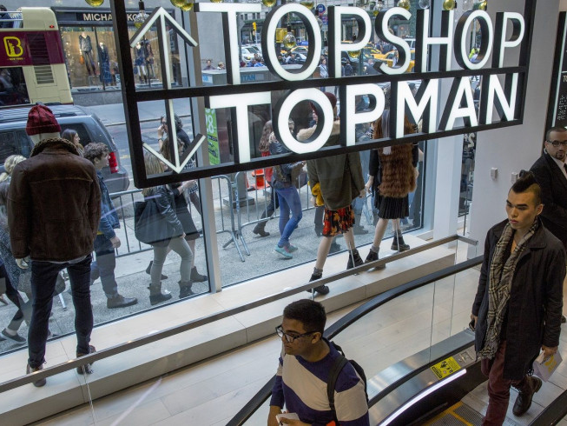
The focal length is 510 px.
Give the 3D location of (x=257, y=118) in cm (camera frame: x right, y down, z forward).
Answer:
(-27, -99, 535)

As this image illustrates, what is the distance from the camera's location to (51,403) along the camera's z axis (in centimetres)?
374

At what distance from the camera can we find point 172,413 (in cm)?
373

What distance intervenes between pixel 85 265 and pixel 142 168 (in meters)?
1.22

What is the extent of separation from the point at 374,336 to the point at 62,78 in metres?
3.02

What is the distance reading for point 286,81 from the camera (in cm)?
329

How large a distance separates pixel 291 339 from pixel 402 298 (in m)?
1.81

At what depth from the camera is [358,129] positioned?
6.33 m

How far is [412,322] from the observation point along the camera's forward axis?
3.94m

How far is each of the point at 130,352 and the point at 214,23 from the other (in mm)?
2869

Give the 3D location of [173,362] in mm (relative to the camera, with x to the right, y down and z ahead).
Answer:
(-929, 1255, 4283)

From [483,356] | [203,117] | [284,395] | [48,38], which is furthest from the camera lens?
[203,117]

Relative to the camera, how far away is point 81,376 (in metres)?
3.88

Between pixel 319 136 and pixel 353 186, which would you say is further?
pixel 353 186

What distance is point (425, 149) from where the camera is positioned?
6.78 meters

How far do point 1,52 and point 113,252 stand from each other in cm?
183

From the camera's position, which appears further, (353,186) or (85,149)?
(353,186)

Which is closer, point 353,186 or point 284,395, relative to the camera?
point 284,395

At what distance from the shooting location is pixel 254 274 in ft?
18.1

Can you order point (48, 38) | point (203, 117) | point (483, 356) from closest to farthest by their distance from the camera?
point (483, 356), point (48, 38), point (203, 117)

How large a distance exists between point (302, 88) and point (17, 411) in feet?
9.92

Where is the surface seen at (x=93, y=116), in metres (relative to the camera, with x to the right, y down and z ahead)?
(-1.55, -0.78, 4.15)

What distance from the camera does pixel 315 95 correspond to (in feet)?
11.4
